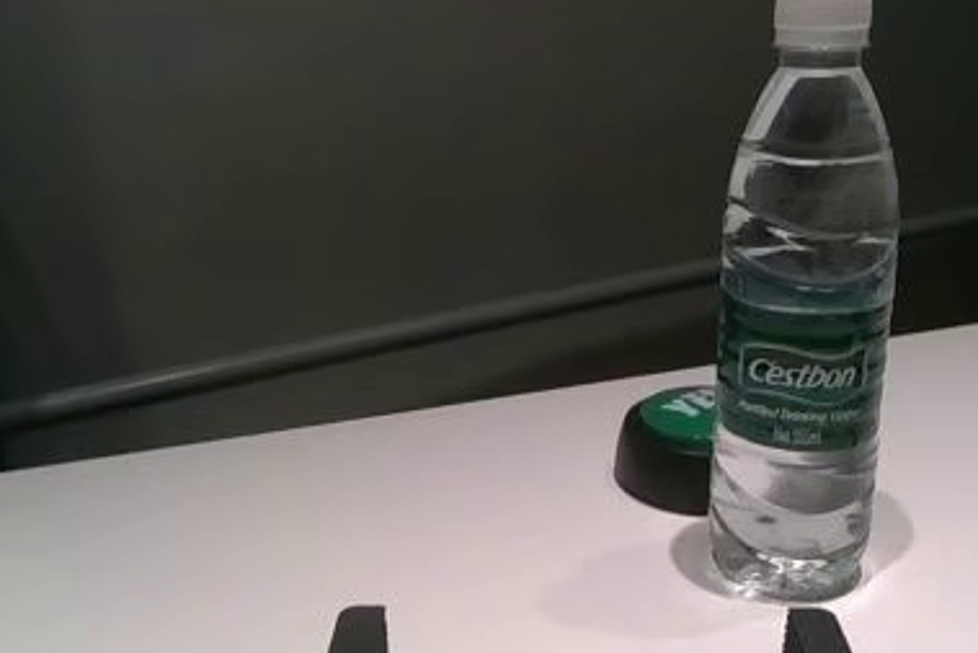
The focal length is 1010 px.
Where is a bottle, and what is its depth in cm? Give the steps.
Pixel: (808, 267)
Endpoints: (723, 289), (890, 297)
Span in the image = sqrt((890 - 723)**2 + (297 - 289)**2) = 167 px
Actual span ~ 5.9 cm
Distance = focal length * actual span / span in the image = 1010 * 5.9 / 167 = 35.7 cm
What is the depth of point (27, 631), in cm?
38.0
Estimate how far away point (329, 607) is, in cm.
39.2
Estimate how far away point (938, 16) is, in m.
1.215
